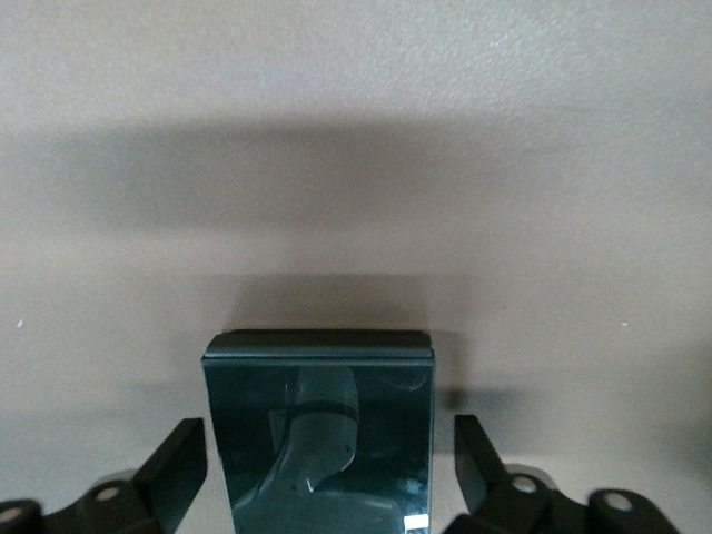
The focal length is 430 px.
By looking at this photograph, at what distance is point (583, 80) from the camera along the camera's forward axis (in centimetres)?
11.2

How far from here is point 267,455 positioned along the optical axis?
0.455ft

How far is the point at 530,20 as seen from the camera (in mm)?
109

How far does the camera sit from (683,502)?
6.21 inches

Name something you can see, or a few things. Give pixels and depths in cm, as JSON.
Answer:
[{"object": "black phone", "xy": [317, 427], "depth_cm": 13.4}]

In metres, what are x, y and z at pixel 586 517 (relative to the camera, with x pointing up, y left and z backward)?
(-0.057, -0.053, -0.098)

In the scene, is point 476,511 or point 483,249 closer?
point 476,511

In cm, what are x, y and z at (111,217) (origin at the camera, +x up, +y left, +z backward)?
(1.6, 7.7, -13.4)

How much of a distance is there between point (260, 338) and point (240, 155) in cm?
5.7

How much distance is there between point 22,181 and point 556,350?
0.18 meters

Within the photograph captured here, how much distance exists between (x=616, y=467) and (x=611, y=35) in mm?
142

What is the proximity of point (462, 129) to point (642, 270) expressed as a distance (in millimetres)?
70

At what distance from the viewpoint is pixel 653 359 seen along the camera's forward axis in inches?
5.47

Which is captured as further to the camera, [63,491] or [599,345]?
[63,491]

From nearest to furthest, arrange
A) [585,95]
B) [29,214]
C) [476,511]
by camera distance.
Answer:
[476,511]
[585,95]
[29,214]

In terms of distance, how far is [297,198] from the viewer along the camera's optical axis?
5.05 inches

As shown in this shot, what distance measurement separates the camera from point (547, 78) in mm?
113

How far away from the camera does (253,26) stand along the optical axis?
0.11m
